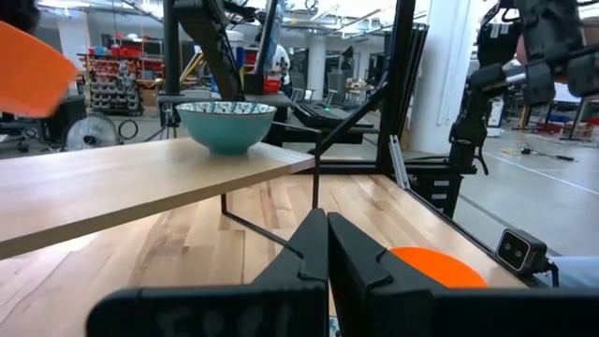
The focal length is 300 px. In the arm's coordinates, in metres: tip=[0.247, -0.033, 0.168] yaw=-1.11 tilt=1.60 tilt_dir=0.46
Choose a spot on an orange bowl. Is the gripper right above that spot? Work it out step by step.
Orange bowl: at (442, 267)
Spot straight below the gripper: below the picture
Error right in the picture ≈ 0.162 m
Error up in the picture ≈ 0.200 m
Picture right, in the arm's axes = (cos(yaw), sin(yaw)) = (cos(-1.11), sin(-1.11)) = (0.445, -0.896)
Picture up, in the arm's axes = (-sin(yaw), cos(yaw)) = (0.896, 0.445)
Move = error right * picture right + error up * picture up = 0.162 * (0.445, -0.896) + 0.200 * (0.896, 0.445) = (0.251, -0.056) m
Goal = tip + move = (0.247, -0.033) + (0.251, -0.056) = (0.498, -0.089) m
Distance to move = sqrt(0.251^2 + (-0.056)^2) = 0.257 m
Lined up (within 0.02 m)? 0.257 >= 0.02, so no
